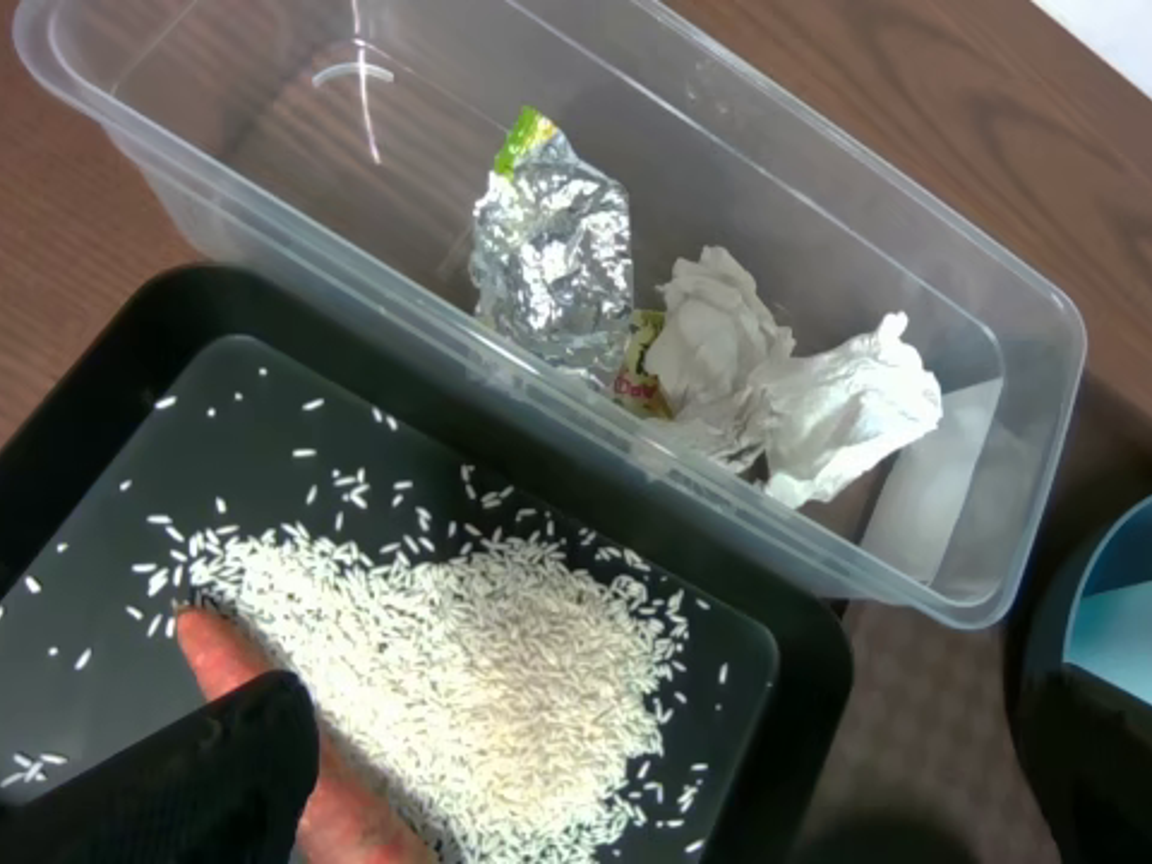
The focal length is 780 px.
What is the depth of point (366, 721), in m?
0.259
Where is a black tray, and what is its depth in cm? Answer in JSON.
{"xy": [217, 337], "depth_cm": 27.1}
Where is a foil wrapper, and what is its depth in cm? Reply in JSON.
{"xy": [553, 207], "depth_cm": 28.5}
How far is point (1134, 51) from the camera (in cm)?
46.4
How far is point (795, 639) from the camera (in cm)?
31.1
